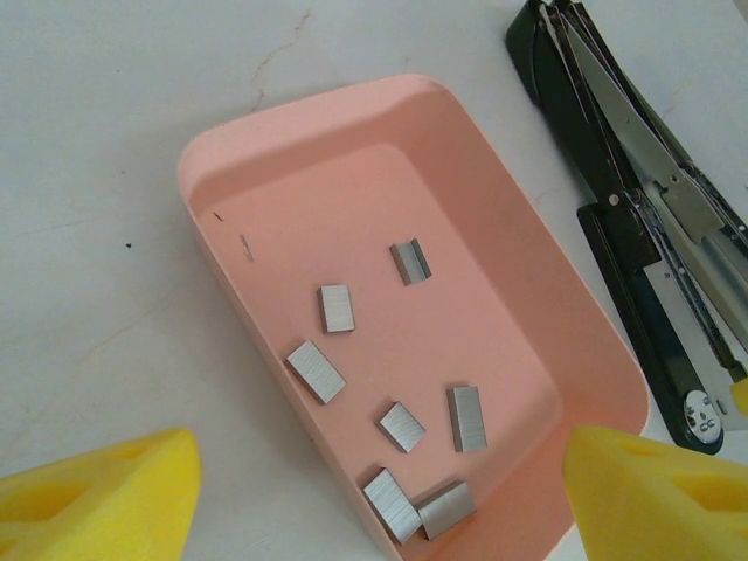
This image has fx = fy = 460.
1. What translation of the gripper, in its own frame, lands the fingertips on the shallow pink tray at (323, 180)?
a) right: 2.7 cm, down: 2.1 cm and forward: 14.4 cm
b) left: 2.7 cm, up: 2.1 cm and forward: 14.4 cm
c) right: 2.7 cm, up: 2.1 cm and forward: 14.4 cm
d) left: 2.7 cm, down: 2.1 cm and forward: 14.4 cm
b
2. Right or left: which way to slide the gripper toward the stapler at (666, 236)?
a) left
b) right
b
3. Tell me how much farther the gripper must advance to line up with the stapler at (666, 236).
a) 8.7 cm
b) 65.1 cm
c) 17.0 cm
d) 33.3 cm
c
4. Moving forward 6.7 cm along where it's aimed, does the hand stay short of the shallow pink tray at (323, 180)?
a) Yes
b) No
a
